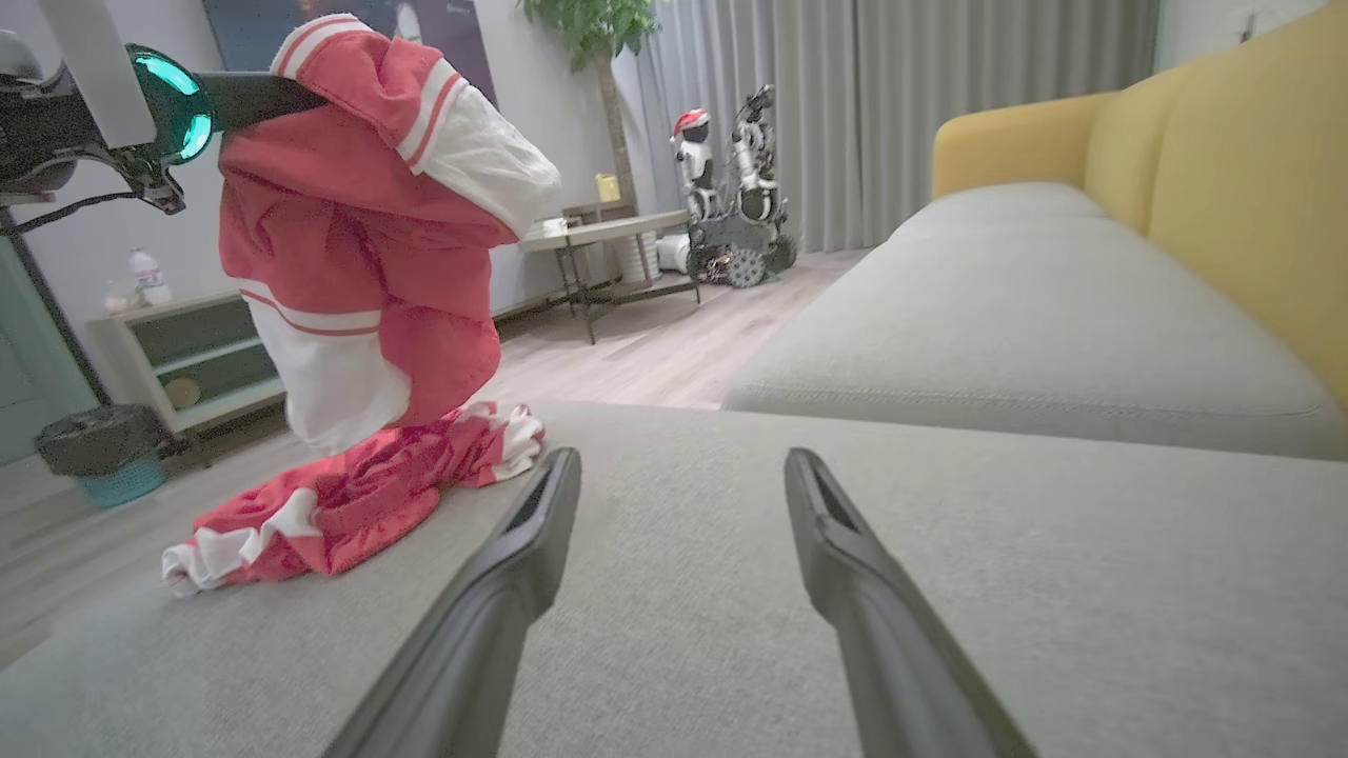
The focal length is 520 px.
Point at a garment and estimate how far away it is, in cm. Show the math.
Pixel: (385, 182)
Edges: (298, 435), (431, 49)
Span in the image = sqrt((431 - 298)**2 + (435 - 49)**2) = 408 px
Physical span ~ 23.9 cm
Distance from the camera = focal length * physical span / span in the image = 520 * 23.9 / 408 = 30.5 cm
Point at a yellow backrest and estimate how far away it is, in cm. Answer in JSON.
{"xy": [1247, 191], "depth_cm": 63.7}
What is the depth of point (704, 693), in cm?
19.0
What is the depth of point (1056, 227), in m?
1.064
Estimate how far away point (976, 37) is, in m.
2.729
